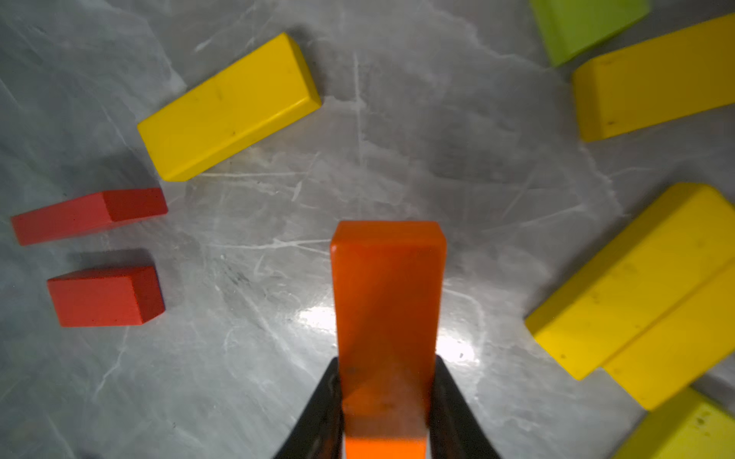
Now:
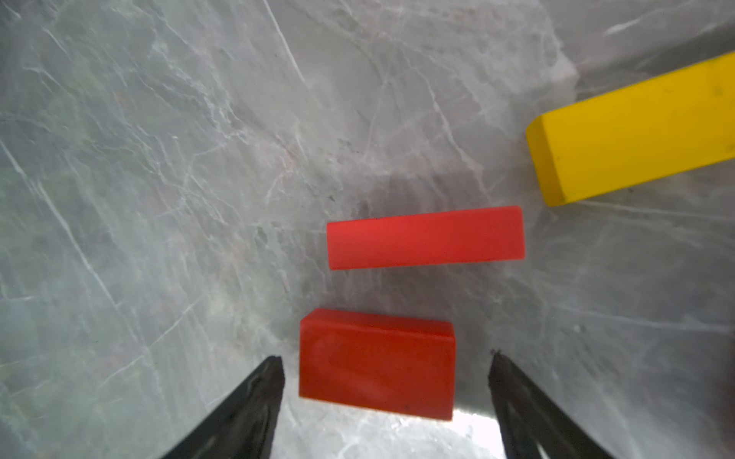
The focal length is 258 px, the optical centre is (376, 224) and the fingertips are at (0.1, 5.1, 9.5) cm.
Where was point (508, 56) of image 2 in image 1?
[142, 75]
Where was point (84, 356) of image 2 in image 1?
out of view
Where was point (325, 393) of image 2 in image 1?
[72, 321]
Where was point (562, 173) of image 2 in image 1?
[155, 161]
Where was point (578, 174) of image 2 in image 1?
[166, 161]
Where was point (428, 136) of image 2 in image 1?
[110, 141]
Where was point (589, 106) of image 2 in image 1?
[161, 115]
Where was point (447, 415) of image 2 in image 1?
[138, 321]
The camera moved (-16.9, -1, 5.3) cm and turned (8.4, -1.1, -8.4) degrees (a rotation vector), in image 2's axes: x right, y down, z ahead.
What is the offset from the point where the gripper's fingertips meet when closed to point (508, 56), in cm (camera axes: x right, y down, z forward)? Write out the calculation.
Same point in image 1: (142, 75)
Lens distortion: small
Without the rotation = (142, 75) rotated by (-8.4, 1.1, 8.4) degrees = (187, 95)
Shift in x = 187 - 508 = -321 px
Pixels from centre = 187 - 376 = -189 px
Depth = (focal length * move right - pixels from centre * move ahead) / shift = (258 * (-16.9) - (-189) * 5.3) / (-321) = (-4360.2 - (-1001.7)) / (-321) = -3358.5 / (-321) = 10.5 cm
Right of the camera ~ 5.4 cm
Down from the camera ~ -6.4 cm
From the fingertips = (right, down, depth) - fingertips = (5.4, -6.4, 10.5) - (0.1, 5.1, 9.5) = (5.3, -11.5, 1.0) cm
Between the fingers? no
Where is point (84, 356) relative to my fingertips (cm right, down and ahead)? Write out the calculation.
Same point in image 1: out of view, so can't triangulate
Depth by eye ~ 13.7 cm
Right of the camera ~ -15.6 cm
Down from the camera ~ 6.5 cm
From the fingertips = (right, down, depth) - fingertips = (-15.6, 6.5, 13.7) - (0.1, 5.1, 9.5) = (-15.7, 1.4, 4.2) cm
Between the fingers? no
